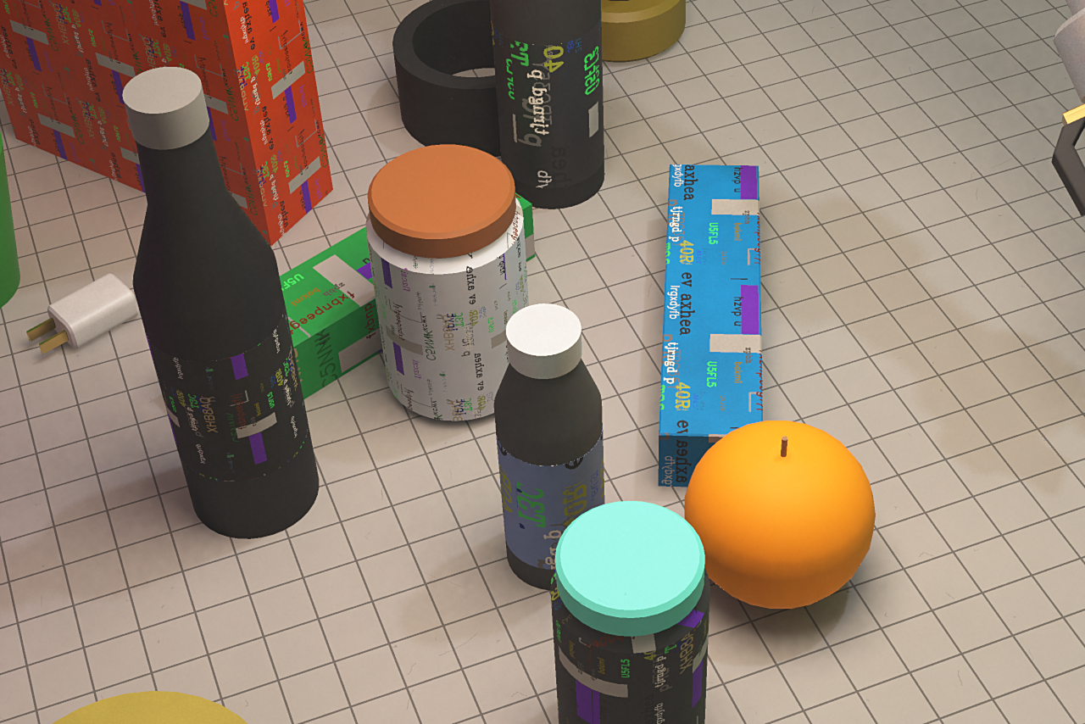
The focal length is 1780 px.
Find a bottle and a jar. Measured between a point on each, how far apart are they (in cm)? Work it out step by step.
Bottle: pixel (216, 322), depth ≈ 72.5 cm
Jar: pixel (446, 276), depth ≈ 79.4 cm
Gap across the image ≈ 9.2 cm
Depth gap = 79.4 − 72.5 = 6.9 cm
Straight-line distance = √(gap across the image² + depth gap²) = √(9.2² + 6.9²) = 11.5 cm
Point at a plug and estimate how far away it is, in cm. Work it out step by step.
Pixel: (86, 314)
Opposite edges: (69, 295), (93, 339)
Span in pixels = √((93 − 69)² + (339 − 295)²) = 50 px
Real span ≈ 2.6 cm
Distance from the camera = focal length × real span / span in pixels = 1780 × 2.6 / 50 = 92.6 cm
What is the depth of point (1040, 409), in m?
0.857
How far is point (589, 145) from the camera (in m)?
0.958
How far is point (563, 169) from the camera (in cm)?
95.9
